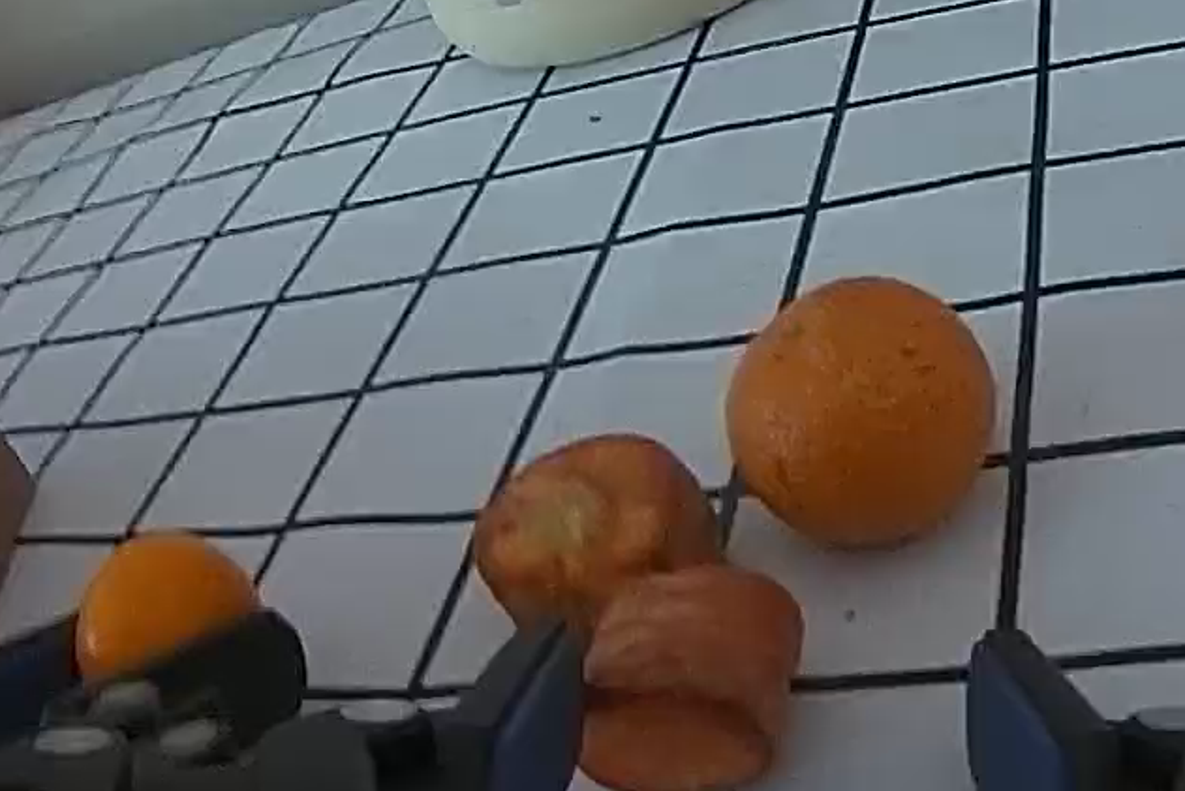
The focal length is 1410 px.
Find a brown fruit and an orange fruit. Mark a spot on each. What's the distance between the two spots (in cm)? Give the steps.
Brown fruit: pixel (592, 513), depth ≈ 19.6 cm
Orange fruit: pixel (862, 403), depth ≈ 18.8 cm
Difference in the image plane ≈ 4.1 cm
Depth difference = 19.6 - 18.8 = 0.8 cm
Total distance = √(difference in the image plane² + depth difference²) = √(4.1² + 0.8²) = 4.2 cm
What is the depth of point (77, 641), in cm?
19.4
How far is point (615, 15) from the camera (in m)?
0.364
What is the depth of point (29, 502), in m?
0.295
